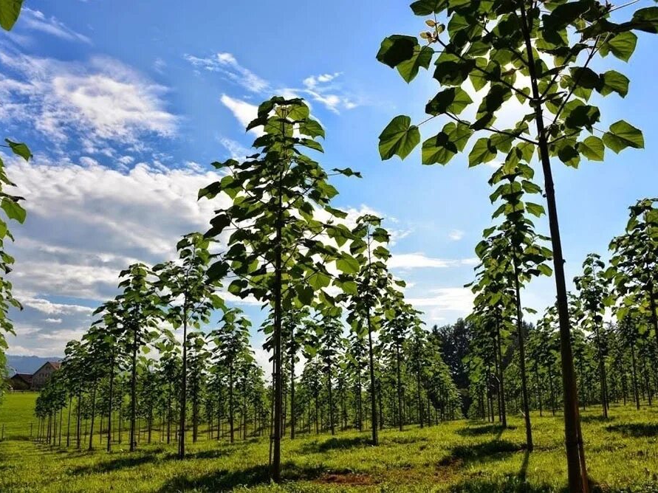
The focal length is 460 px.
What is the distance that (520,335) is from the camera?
13.9 metres

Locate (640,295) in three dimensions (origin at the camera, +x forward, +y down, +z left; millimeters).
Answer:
(15646, 1686, -10689)

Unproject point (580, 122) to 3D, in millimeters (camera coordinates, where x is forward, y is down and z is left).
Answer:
(3003, -819, -1652)

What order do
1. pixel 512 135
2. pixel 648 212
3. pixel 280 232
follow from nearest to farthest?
1. pixel 512 135
2. pixel 280 232
3. pixel 648 212

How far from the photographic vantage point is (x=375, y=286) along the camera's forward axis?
1816 centimetres

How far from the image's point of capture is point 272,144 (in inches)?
309

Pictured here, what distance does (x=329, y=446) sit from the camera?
18359 millimetres

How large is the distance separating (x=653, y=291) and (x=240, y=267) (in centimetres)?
1577

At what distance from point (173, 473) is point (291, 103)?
11.1 m

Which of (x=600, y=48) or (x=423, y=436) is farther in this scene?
(x=423, y=436)

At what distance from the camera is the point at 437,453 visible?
14.6 m

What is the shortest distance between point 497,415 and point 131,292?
5145 cm

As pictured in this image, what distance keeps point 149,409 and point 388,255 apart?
39257 millimetres

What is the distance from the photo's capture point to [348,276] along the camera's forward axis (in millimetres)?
5448

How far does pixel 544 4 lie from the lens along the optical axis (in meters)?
3.17

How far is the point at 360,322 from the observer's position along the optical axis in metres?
16.5

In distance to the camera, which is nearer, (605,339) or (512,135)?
(512,135)

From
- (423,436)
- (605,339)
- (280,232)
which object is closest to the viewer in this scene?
(280,232)

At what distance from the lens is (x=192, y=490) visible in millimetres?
10129

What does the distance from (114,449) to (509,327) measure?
1187 inches

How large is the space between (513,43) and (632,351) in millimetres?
38756

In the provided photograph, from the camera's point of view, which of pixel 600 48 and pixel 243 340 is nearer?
pixel 600 48

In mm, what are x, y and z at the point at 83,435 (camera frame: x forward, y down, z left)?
(69518, 28632, 37324)
